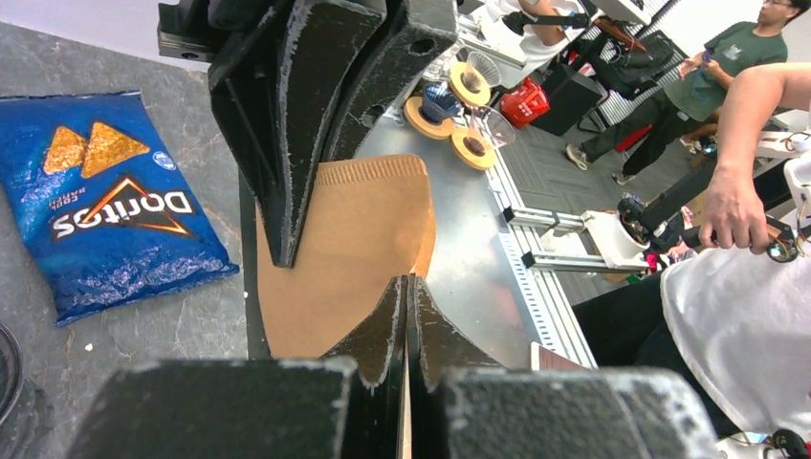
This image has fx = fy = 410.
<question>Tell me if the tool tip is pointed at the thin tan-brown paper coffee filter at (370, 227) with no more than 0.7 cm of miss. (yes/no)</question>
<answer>No</answer>
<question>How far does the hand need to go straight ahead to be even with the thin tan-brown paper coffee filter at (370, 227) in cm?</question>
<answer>Around 1.7 cm forward.</answer>
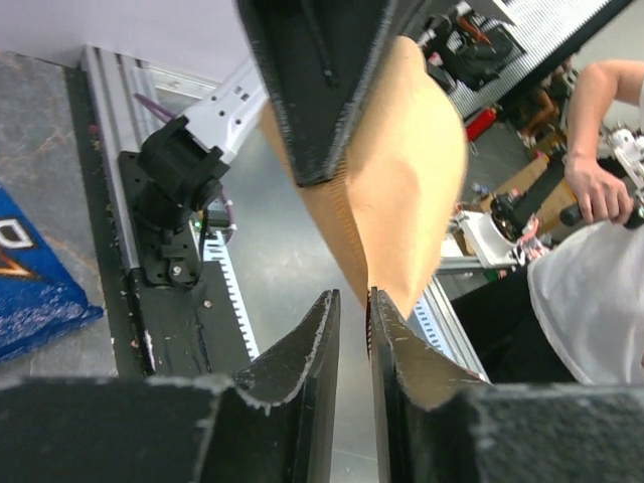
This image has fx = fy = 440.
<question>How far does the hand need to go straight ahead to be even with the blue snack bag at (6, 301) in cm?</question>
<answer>Around 11.3 cm forward.</answer>
